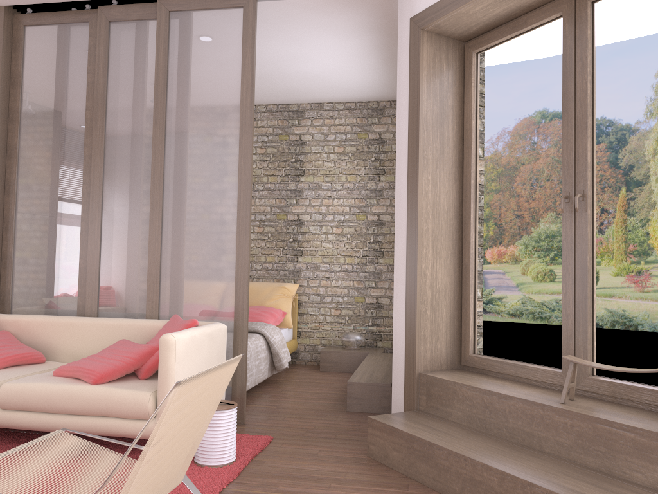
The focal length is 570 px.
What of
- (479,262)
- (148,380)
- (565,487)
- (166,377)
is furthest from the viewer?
(479,262)

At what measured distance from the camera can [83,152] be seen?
4598 mm

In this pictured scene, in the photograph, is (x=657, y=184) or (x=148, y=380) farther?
(x=148, y=380)

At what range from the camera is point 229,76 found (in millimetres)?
4318

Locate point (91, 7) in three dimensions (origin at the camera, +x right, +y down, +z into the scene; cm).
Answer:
(-197, -199, 474)

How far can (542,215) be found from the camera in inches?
133

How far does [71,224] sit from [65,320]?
2.75 ft

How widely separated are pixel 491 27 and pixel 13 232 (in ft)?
13.1

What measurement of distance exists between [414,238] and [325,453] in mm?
1480

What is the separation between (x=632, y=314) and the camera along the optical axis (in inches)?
113

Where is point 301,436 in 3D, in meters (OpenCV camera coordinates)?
(-0.19, 1.29, 3.89)

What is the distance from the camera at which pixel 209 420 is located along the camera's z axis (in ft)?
7.94

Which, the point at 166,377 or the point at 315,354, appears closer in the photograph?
the point at 166,377

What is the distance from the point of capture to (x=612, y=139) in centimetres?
302

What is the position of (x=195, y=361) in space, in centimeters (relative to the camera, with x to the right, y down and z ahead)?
(-81, 70, 348)

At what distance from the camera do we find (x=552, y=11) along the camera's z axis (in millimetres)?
3352

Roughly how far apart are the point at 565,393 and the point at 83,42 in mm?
4381

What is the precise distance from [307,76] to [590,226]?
12.8ft

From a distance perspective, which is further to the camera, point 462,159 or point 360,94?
point 360,94

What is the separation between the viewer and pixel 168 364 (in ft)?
10.4

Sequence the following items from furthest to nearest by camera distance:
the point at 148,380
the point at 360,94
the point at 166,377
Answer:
1. the point at 360,94
2. the point at 148,380
3. the point at 166,377

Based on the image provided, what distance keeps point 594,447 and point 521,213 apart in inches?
56.6

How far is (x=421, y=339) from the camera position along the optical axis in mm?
3741
